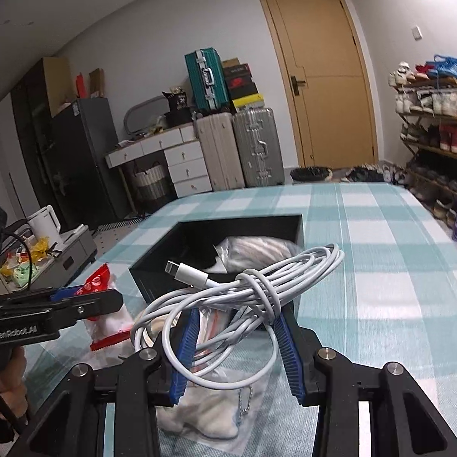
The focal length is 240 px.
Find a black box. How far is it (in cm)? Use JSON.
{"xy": [190, 242], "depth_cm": 34.2}
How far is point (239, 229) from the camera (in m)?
0.305
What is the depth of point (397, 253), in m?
0.277
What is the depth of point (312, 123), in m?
2.070
